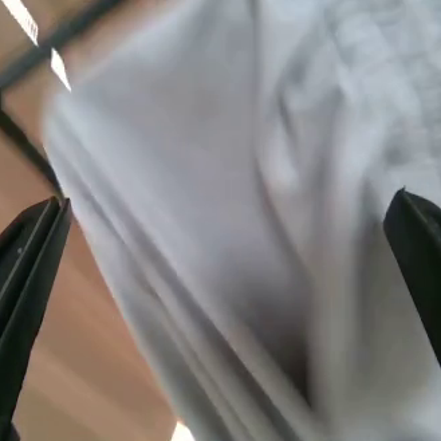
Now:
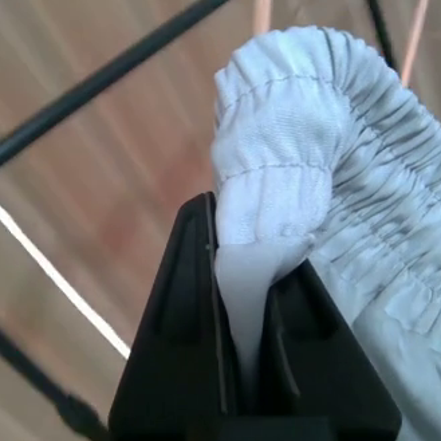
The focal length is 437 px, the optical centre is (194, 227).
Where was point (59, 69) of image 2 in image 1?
out of view
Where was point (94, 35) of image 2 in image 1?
out of view
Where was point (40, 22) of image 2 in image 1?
out of view
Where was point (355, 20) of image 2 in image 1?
out of view
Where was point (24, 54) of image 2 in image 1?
out of view
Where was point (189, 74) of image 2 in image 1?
out of view
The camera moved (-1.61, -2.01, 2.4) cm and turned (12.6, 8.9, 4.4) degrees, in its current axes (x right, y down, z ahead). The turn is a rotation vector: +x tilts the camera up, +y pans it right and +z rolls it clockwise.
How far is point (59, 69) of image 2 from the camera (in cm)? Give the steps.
Match in image 1: out of view, so can't triangulate
Estimated depth ≈ 70.6 cm
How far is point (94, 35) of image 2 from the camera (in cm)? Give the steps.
Match in image 1: out of view, so can't triangulate
Estimated depth ≈ 72.6 cm
